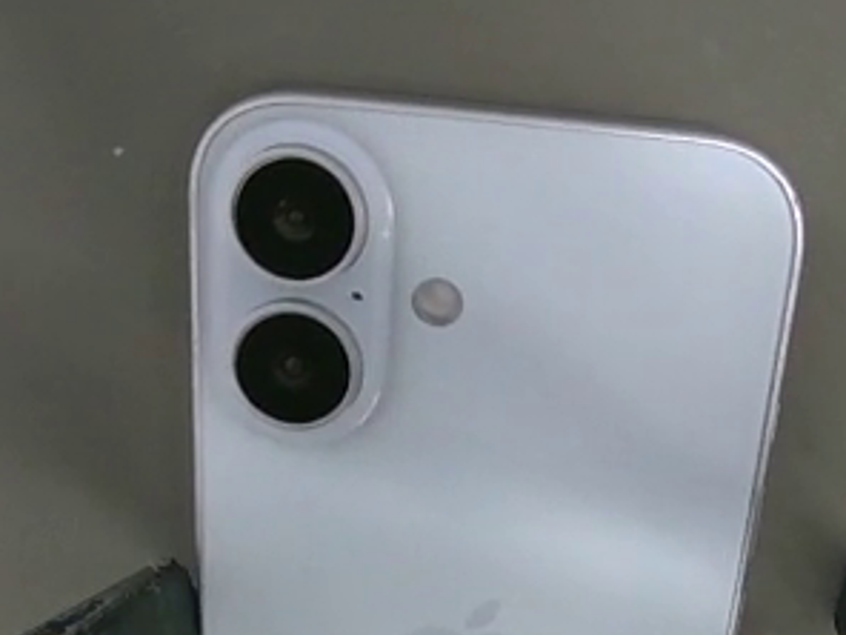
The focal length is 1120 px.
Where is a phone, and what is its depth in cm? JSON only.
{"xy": [493, 338], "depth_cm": 13.8}
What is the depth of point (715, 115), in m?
0.129
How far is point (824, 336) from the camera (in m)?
0.138
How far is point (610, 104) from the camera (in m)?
0.129
